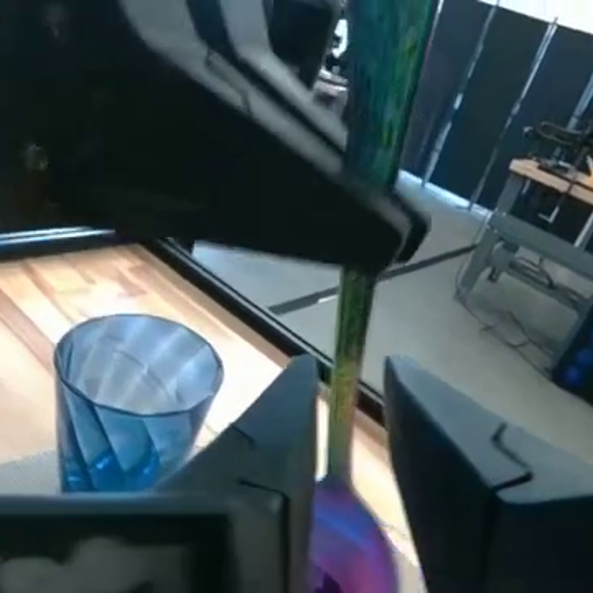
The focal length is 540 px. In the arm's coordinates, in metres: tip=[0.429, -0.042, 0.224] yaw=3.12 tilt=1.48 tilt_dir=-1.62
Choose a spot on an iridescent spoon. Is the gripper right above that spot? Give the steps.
Iridescent spoon: pixel (391, 46)
Where the gripper would land: (362, 382)
Error right in the image ≈ -0.013 m, ignoring height (the point only appears right of the landing spot because of the viewpoint)
Error up in the image ≈ 0.006 m
Image right, in the arm's axes = (cos(yaw), sin(yaw)) = (cos(3.12), sin(3.12)) = (-1.000, 0.022)
Image up, in the arm's axes = (-sin(yaw), cos(yaw)) = (-0.022, -1.000)
Move = error right × image right + error up × image up = -0.013 × (-1.000, 0.022) + 0.006 × (-0.022, -1.000) = (0.013, -0.006) m
Goal = tip + move = (0.429, -0.042) + (0.013, -0.006) = (0.442, -0.048) m
Distance to move = √(0.013² + (-0.006)²) = 0.014 m
Lined up (within 0.02 m)? 0.014 < 0.02, so yes
